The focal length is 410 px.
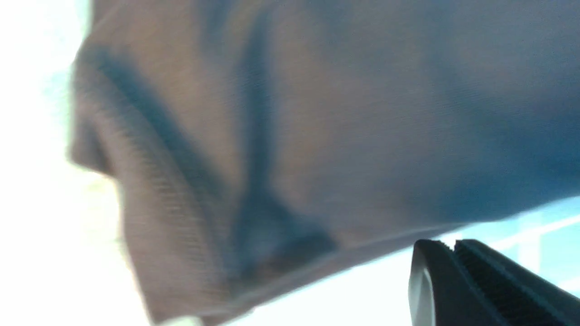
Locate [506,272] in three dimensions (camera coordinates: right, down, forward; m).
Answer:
(0.052, 0.025, 0.099)

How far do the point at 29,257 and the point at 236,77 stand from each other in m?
0.10

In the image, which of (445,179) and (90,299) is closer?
(90,299)

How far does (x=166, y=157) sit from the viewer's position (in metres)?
0.15

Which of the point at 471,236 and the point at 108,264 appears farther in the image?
the point at 471,236

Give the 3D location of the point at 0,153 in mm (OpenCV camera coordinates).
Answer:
(-97, -5, 136)

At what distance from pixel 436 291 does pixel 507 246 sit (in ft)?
0.46

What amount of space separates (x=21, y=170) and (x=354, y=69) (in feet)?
0.40

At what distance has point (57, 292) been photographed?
15.2 cm

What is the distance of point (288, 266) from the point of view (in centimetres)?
16.8

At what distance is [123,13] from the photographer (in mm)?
132

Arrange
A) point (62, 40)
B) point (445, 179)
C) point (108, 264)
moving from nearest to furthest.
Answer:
point (62, 40) → point (108, 264) → point (445, 179)

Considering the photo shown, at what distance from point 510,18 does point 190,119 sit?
0.14 m

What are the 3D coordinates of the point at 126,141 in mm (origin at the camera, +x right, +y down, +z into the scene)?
(-57, -9, 142)

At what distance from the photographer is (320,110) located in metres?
0.16

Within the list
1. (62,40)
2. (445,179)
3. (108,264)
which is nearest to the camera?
(62,40)

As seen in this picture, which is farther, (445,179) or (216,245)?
(445,179)

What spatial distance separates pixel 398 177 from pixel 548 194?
0.09 metres

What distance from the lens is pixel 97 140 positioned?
14.2cm

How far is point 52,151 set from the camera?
0.14 metres

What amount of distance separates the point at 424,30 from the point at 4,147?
15.6 cm

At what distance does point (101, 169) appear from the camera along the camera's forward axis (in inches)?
5.72

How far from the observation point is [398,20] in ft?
0.52
